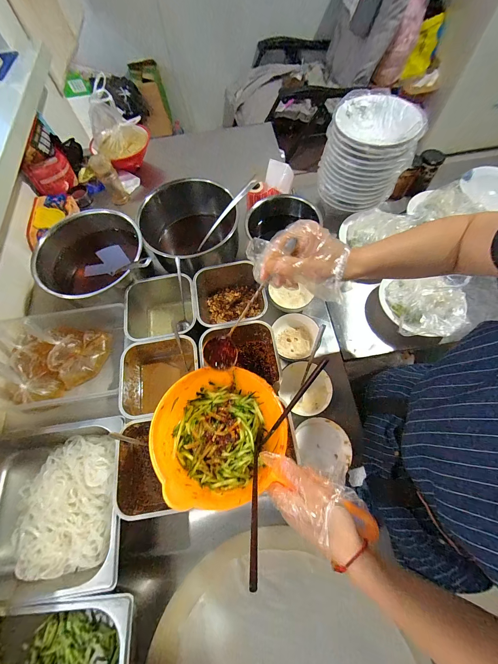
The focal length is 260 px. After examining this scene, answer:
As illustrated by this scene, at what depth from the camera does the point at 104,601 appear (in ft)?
1.322

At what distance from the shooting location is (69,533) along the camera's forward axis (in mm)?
479

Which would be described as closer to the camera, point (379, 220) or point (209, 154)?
point (379, 220)

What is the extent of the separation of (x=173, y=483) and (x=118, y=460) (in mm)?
203

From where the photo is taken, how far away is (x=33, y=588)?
1.417ft

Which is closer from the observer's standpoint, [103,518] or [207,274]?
[103,518]

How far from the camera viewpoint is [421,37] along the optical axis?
1574 millimetres

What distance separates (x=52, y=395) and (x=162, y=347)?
0.279 metres

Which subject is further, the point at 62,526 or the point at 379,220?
the point at 379,220

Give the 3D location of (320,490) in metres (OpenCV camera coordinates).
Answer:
(0.085, 0.188, 0.314)

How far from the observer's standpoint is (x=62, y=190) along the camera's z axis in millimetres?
850

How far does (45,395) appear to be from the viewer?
595 mm

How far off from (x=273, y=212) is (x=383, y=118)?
0.338m

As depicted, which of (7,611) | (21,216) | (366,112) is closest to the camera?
(7,611)

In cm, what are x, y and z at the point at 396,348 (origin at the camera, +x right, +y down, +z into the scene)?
(35.6, 4.1, 63.8)

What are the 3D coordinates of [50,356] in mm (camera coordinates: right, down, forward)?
(-459, 57, 613)

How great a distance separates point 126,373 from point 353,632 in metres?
0.610

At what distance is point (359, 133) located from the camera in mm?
667

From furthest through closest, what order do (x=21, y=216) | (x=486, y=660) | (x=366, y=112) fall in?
(x=21, y=216) > (x=366, y=112) > (x=486, y=660)

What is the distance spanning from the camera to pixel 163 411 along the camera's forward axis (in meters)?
0.375

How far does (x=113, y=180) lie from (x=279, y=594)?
1116mm

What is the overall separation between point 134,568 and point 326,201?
988 millimetres

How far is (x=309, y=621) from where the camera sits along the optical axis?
45.1cm
